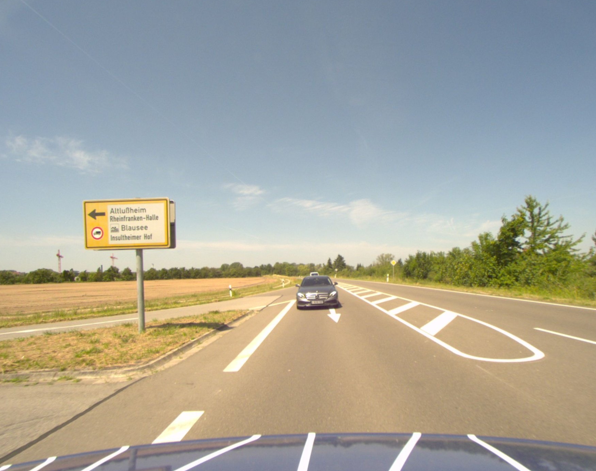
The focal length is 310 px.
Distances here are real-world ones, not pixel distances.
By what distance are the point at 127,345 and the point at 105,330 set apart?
4887 mm

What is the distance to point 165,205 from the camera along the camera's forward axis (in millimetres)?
8215

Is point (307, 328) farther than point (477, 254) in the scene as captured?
No

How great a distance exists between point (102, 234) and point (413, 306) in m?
11.7

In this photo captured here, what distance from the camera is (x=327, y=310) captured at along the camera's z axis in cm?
1350

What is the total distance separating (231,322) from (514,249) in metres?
21.7

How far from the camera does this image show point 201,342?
772 centimetres

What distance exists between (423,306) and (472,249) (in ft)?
57.7

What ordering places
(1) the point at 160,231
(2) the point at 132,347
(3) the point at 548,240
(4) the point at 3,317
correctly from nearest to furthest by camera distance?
(2) the point at 132,347 → (1) the point at 160,231 → (4) the point at 3,317 → (3) the point at 548,240

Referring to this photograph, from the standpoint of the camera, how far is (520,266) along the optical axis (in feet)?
70.8

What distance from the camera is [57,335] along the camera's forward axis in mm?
10496

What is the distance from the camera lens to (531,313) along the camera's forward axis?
10013mm

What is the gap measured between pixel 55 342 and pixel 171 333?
279 cm

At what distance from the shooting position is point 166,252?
799 cm

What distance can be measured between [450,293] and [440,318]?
10.3m

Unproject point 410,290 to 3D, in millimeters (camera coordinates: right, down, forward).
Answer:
(8410, 4147, 22416)

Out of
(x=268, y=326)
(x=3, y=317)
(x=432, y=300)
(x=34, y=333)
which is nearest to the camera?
(x=268, y=326)

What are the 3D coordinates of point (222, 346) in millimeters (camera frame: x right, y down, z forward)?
(-1818, 2718, 7360)

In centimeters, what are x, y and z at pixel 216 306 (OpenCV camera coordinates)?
(-488, 434, 1858)

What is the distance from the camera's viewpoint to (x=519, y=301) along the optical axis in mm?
13078

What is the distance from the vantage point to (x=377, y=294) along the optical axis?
66.2ft

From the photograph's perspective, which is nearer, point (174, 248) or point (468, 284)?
point (174, 248)

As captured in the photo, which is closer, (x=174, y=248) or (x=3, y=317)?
(x=174, y=248)
